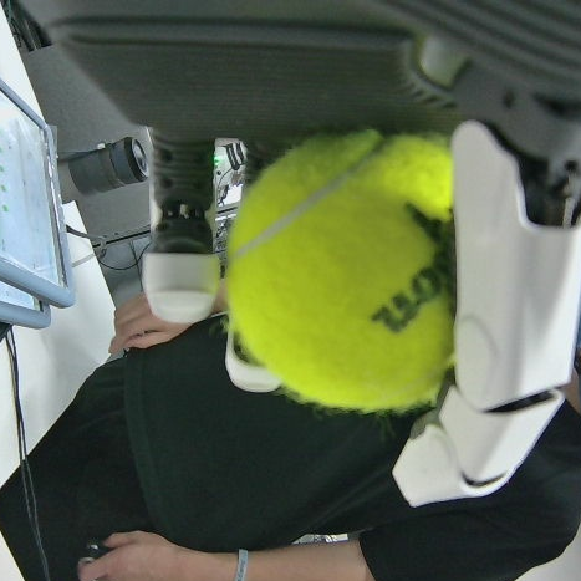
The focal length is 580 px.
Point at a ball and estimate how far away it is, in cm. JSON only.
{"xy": [343, 266], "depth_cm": 10.5}
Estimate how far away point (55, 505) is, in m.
0.825
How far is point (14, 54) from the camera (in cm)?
113.2
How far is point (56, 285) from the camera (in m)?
0.832
